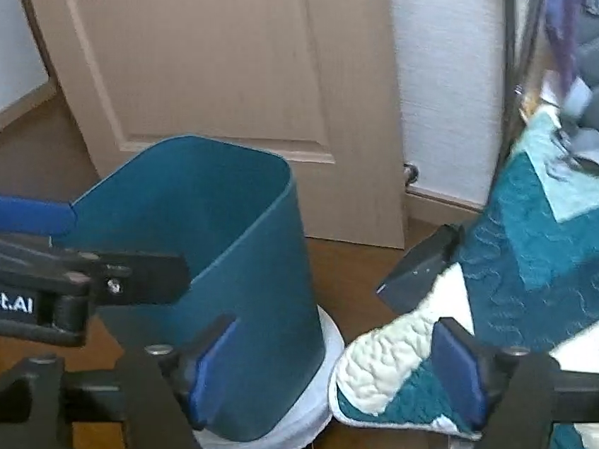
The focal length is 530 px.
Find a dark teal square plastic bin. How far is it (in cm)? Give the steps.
Position in the image: (215, 203)
Edge pixels: (134, 157), (302, 391)
Span in the image = √((302 - 134)² + (391 - 157)²) = 288 px
Physical span ≈ 34.6 cm
Depth = focal length · physical span / span in the image = 530 · 34.6 / 288 = 63.7 cm
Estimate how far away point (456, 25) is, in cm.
81.3
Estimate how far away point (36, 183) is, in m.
1.516
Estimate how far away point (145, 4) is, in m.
0.878
